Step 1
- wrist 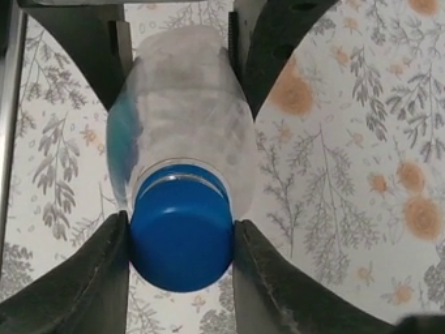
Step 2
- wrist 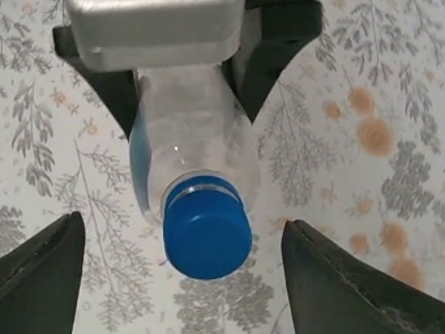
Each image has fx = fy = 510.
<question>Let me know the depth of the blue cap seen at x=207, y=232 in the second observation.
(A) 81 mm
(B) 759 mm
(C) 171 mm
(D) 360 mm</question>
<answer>(C) 171 mm</answer>
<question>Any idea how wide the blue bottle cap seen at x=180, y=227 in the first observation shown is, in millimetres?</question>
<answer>28 mm</answer>
